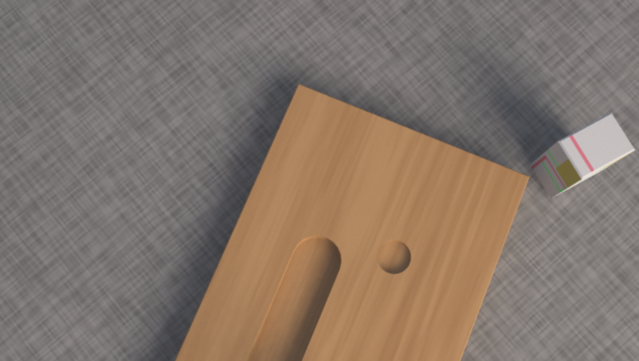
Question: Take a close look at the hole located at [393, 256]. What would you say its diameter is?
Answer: approximately 17 mm

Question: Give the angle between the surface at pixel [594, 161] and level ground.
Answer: approximately 0°

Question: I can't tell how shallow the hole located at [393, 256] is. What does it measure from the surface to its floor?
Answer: approximately 4 mm

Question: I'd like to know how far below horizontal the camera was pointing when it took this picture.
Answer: approximately 79°

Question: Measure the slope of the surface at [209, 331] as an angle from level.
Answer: approximately 0°

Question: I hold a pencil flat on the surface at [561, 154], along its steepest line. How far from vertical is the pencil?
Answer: approximately 0°

